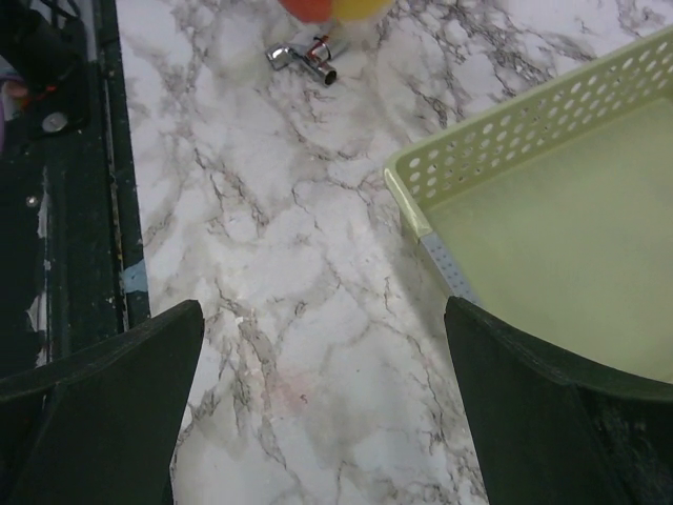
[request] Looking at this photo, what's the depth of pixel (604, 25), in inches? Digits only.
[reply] 16.4
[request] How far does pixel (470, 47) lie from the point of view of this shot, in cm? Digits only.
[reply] 42.8
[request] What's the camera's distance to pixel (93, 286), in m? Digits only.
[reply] 0.368
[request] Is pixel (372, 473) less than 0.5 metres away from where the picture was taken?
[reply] Yes
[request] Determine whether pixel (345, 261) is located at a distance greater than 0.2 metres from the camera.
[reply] Yes
